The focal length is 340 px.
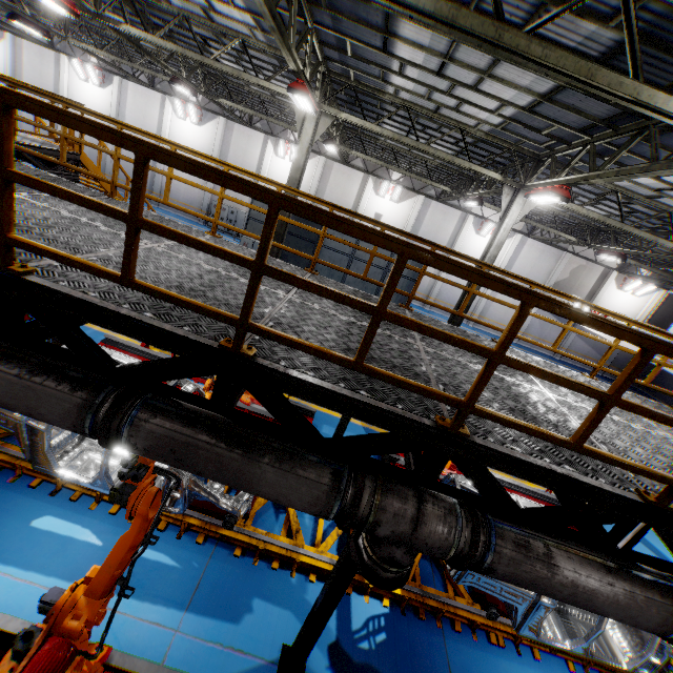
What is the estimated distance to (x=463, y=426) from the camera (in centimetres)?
298

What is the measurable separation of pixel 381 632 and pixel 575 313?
5594mm

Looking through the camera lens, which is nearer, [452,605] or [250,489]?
[250,489]

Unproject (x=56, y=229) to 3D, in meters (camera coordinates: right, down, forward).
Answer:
(-3.29, -1.25, 3.95)

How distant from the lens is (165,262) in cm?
424

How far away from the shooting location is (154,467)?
3895 millimetres

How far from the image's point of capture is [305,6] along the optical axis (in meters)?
7.29

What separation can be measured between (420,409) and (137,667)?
4.25 meters

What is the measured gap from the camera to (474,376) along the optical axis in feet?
14.5

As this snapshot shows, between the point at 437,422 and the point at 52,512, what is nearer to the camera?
the point at 437,422

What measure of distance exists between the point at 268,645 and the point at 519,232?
2885 centimetres

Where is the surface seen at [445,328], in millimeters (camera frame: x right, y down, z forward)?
(2029, -147, 6273)

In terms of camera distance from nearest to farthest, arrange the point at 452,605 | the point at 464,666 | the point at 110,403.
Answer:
1. the point at 110,403
2. the point at 464,666
3. the point at 452,605

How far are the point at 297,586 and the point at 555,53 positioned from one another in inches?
330

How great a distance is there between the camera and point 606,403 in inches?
106

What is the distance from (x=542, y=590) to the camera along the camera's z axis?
2.74m

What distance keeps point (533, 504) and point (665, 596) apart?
3.89m

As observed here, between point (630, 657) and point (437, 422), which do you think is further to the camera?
point (630, 657)

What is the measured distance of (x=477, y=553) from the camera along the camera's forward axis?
8.75 ft

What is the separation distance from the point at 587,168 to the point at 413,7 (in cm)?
982

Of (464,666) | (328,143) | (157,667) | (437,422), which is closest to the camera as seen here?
(437,422)

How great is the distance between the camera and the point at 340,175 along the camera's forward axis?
2567 cm

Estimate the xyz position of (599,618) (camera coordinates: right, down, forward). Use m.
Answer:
(4.12, 4.41, 5.26)
